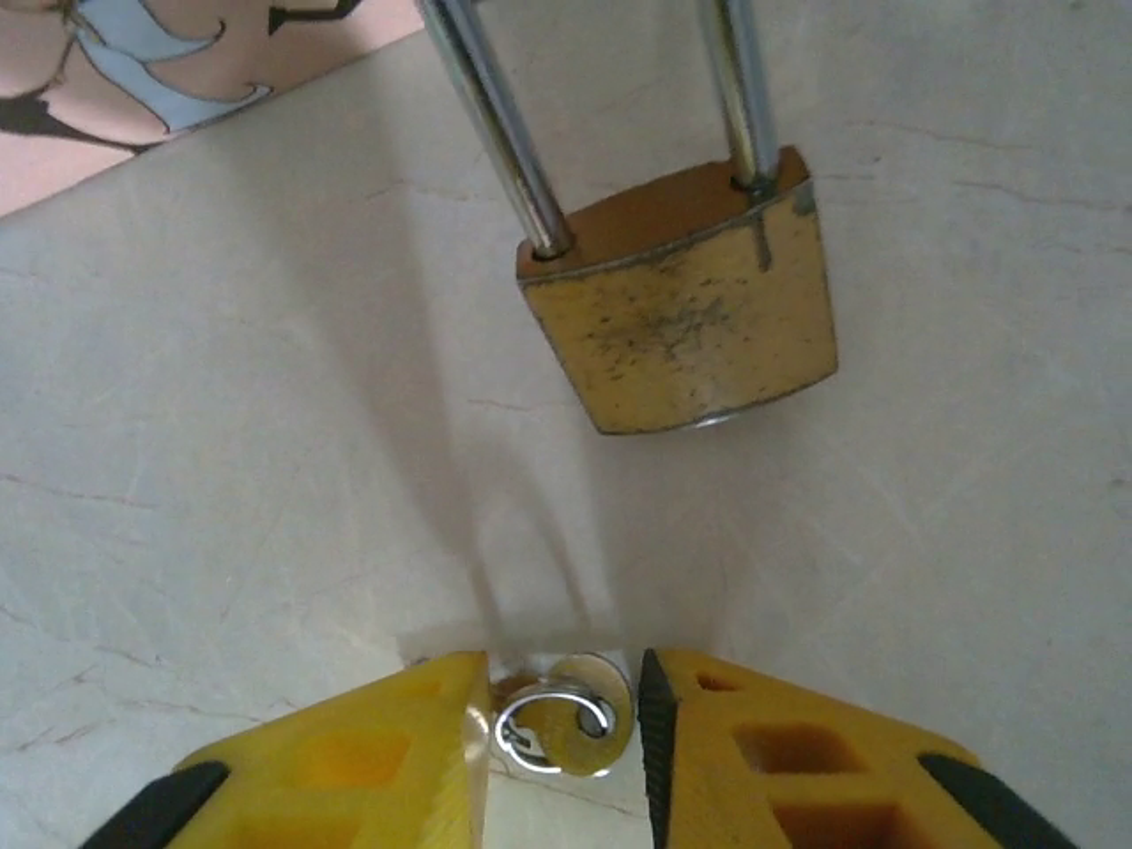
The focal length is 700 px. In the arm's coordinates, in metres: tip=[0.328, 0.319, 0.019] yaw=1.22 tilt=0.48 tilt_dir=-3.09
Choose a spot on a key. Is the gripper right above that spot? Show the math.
Key: at (561, 722)
Where the gripper would land: (573, 680)
Error right in the picture ≈ -0.002 m
Error up in the picture ≈ -0.006 m
Picture right, in the arm's axes = (cos(yaw), sin(yaw)) = (cos(1.22), sin(1.22)) = (0.344, 0.939)
Picture up, in the arm's axes = (-sin(yaw), cos(yaw)) = (-0.939, 0.344)
Move = error right × picture right + error up × picture up = -0.002 × (0.344, 0.939) + (-0.006) × (-0.939, 0.344) = (0.005, -0.004) m
Goal = tip + move = (0.328, 0.319) + (0.005, -0.004) = (0.333, 0.315) m
Length of the move = √(0.005² + (-0.004)²) = 0.006 m
Lined up (within 0.02 m)? 0.006 < 0.02, so yes
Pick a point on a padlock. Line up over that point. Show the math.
Padlock: at (681, 301)
Where the gripper would land: (573, 680)
Error right in the picture ≈ 0.016 m
Error up in the picture ≈ 0.047 m
Picture right, in the arm's axes = (cos(yaw), sin(yaw)) = (cos(1.22), sin(1.22)) = (0.344, 0.939)
Picture up, in the arm's axes = (-sin(yaw), cos(yaw)) = (-0.939, 0.344)
Move = error right × picture right + error up × picture up = 0.016 × (0.344, 0.939) + 0.047 × (-0.939, 0.344) = (-0.039, 0.031) m
Goal = tip + move = (0.328, 0.319) + (-0.039, 0.031) = (0.289, 0.350) m
Length of the move = √((-0.039)² + 0.031²) = 0.050 m
Lined up before moving (within 0.02 m)? 0.050 ≥ 0.02, so no
